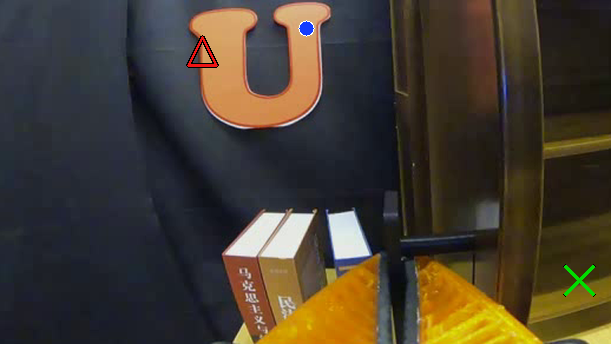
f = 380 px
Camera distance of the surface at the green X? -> It's about 0.464 m away.
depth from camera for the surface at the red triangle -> It's about 0.771 m away.
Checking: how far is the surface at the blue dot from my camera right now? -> Roughly 0.745 m.
